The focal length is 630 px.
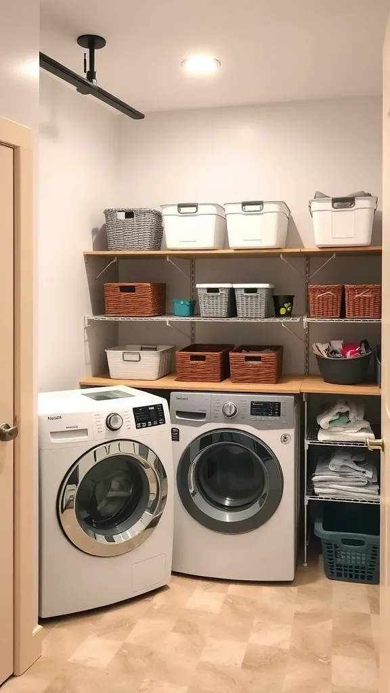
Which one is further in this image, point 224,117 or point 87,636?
point 224,117

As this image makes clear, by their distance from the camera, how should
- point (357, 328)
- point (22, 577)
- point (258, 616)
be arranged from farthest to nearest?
point (357, 328) > point (258, 616) > point (22, 577)

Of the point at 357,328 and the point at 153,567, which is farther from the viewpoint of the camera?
the point at 357,328

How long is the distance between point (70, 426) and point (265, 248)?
4.40ft

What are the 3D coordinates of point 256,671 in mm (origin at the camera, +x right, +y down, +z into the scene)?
(234, 1241, 2418)

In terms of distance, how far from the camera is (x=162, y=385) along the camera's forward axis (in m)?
3.31

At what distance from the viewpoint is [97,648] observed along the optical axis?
101 inches

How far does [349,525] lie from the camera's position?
3.50 meters

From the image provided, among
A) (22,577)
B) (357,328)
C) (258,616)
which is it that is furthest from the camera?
(357,328)

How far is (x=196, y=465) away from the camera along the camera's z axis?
10.6ft

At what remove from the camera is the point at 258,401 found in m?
3.12

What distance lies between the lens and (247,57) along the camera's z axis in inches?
115

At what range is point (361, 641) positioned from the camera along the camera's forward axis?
8.58 ft

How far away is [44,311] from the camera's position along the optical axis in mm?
3119

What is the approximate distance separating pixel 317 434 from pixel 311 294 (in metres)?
0.72

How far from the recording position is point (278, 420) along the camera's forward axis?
10.2 ft

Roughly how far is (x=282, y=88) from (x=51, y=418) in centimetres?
210

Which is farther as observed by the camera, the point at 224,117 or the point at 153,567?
the point at 224,117

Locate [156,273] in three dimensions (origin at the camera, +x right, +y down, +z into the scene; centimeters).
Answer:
(-24, -45, 388)

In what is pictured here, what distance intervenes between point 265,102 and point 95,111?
968 mm

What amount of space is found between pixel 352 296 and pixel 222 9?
4.72ft

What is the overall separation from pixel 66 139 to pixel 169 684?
2583mm

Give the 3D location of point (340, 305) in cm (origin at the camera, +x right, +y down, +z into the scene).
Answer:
(74, -21, 321)
